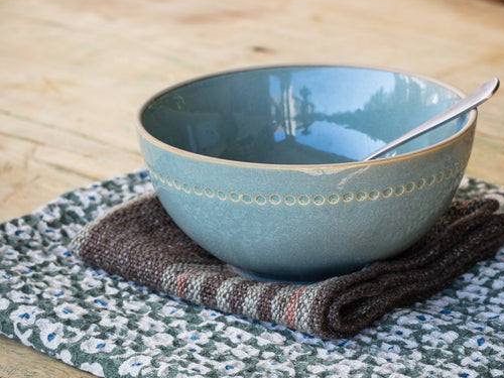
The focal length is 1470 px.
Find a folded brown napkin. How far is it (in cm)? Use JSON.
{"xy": [282, 302], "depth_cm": 66.2}
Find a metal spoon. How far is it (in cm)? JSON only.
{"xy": [442, 117], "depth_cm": 70.5}
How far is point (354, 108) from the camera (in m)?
0.777
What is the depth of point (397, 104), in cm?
76.6
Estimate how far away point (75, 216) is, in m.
0.782
